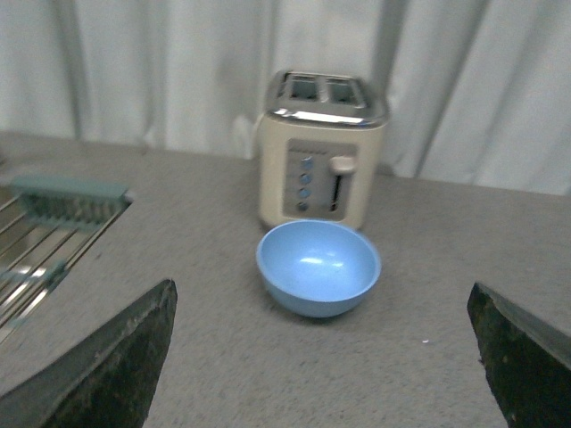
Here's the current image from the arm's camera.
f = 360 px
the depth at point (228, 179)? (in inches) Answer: about 25.8 inches
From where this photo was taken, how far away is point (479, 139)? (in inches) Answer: about 25.2 inches
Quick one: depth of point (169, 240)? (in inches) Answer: about 19.6 inches
